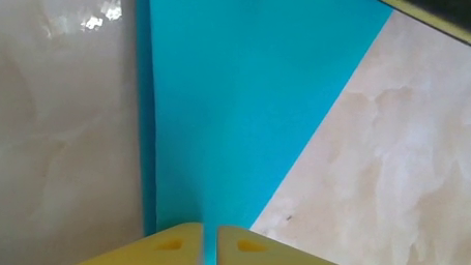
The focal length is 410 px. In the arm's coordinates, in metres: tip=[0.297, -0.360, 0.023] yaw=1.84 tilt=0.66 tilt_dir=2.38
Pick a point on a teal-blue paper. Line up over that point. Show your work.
Teal-blue paper: at (260, 38)
Spot straight below the gripper: (194, 230)
Error right in the picture ≈ 0.015 m
Error up in the picture ≈ 0.048 m
Picture right, in the arm's axes = (cos(yaw), sin(yaw)) = (cos(1.84), sin(1.84)) = (-0.266, 0.964)
Picture up, in the arm's axes = (-sin(yaw), cos(yaw)) = (-0.964, -0.266)
Move = error right × picture right + error up × picture up = 0.015 × (-0.266, 0.964) + 0.048 × (-0.964, -0.266) = (-0.050, 0.002) m
New position = tip + move = (0.297, -0.360) + (-0.050, 0.002) = (0.247, -0.358) m
Length of the move = √((-0.050)² + 0.002²) = 0.050 m
Lined up before the move (within 0.02 m)? 0.050 ≥ 0.02, so no
